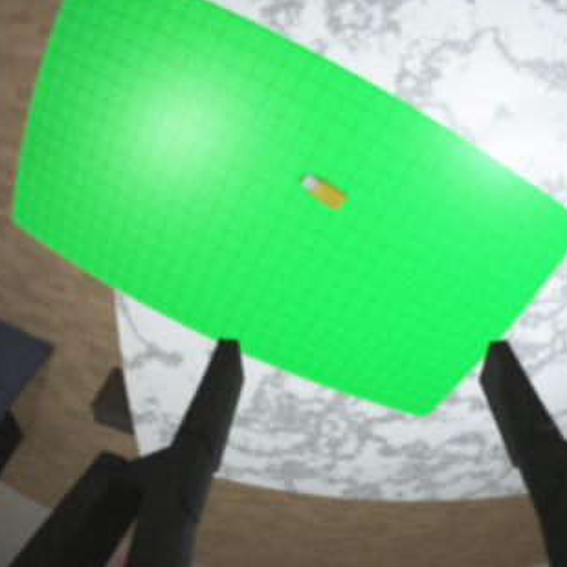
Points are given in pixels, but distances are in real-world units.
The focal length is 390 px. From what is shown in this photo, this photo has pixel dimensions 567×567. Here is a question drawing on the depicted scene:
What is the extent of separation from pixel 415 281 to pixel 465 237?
7.1cm

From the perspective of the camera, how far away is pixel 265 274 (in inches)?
16.34

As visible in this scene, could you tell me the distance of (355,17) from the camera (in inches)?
10.65

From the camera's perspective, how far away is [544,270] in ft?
1.225

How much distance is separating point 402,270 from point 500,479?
544 mm

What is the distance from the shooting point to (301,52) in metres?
0.293

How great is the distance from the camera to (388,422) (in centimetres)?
52.6

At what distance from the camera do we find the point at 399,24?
0.268m

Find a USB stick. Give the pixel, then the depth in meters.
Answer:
(323, 191), 0.349 meters

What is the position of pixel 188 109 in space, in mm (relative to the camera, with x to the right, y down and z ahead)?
(-94, -159, 333)

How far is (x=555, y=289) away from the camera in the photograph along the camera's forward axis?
38.5 cm

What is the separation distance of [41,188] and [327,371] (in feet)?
1.360

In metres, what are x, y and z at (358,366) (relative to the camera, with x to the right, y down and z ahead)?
(0.090, 0.104, 0.470)

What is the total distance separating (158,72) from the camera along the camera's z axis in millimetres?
318
